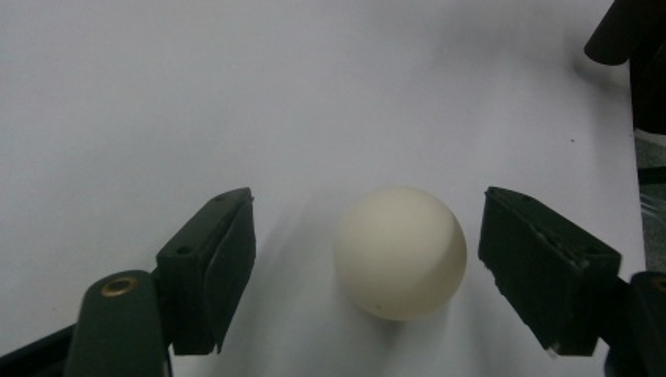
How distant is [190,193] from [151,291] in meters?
0.07

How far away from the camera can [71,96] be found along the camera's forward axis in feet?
0.48

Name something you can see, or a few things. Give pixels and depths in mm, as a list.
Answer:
- small cream-white ball [401, 253]: 93 mm

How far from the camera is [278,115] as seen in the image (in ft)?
0.53

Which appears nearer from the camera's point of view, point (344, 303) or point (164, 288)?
point (164, 288)

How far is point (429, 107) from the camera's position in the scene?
0.18 m

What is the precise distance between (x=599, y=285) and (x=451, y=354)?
0.06m

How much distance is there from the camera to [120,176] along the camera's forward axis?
130mm

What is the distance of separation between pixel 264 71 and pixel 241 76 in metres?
0.01

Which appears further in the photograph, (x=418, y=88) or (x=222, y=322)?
(x=418, y=88)

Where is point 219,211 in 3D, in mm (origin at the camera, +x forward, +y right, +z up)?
(82, -27, -5)

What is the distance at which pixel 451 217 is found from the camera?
103 millimetres

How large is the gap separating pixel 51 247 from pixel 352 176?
4.34 inches

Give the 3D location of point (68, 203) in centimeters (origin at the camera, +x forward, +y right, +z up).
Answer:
(12.0, -9.4, -0.5)

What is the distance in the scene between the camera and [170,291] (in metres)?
0.06

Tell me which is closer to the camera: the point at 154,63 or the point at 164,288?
the point at 164,288

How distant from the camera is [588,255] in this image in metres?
0.07

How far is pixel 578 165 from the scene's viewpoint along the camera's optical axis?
6.84 inches
